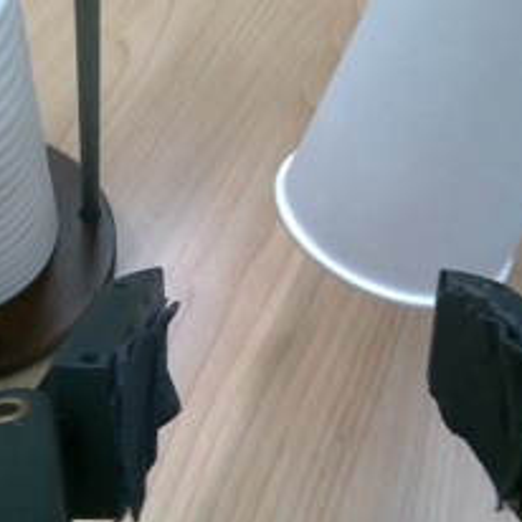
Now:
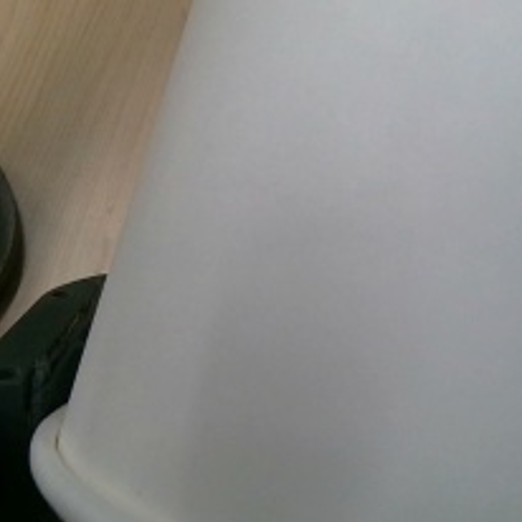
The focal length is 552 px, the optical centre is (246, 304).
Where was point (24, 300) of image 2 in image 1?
hidden
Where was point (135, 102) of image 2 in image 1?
[241, 168]
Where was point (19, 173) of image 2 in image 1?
[122, 212]
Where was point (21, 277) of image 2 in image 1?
hidden
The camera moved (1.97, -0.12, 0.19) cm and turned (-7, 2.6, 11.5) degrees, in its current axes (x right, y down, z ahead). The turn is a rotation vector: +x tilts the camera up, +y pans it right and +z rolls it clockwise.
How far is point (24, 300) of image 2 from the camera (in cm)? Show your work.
Same point in image 1: hidden, so can't triangulate
Estimated depth ~ 19.9 cm
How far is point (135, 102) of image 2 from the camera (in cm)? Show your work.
Same point in image 1: (241, 168)
Lens distortion: small
Without the rotation = (241, 168) rotated by (7, -2.6, -11.5) degrees = (180, 100)
Parallax in x = 180 - 135 = 45 px
Pixels from centre = 180 - 246 = -66 px
Depth = (focal length * move right - pixels from centre * move ahead) / parallax = (552 * 1.97 - (-66) * 0.19) / 45 = (1087.44 - (-12.54)) / 45 = 1099.98 / 45 = 24.4 cm
